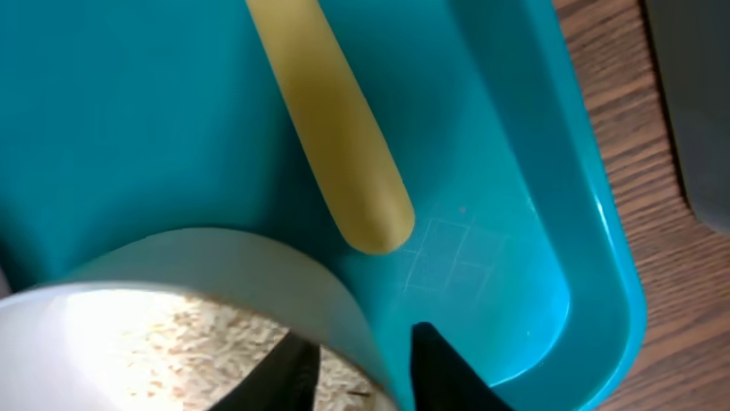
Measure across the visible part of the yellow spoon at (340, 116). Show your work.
Physical size ≈ 1.9 cm
Opposite edges: (299, 134), (367, 105)
Apparent size = sqrt((367 - 299)^2 + (134 - 105)^2) = 74 px
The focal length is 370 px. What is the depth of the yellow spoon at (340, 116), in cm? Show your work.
Distance = focal length * physical size / apparent size = 370 * 1.9 / 74 = 9.5 cm
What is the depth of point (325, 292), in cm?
9.9
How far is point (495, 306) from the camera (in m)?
0.13
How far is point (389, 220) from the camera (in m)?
0.10
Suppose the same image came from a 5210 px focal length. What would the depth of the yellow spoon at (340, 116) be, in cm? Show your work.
Distance = focal length * physical size / apparent size = 5210 * 1.9 / 74 = 133.8 cm
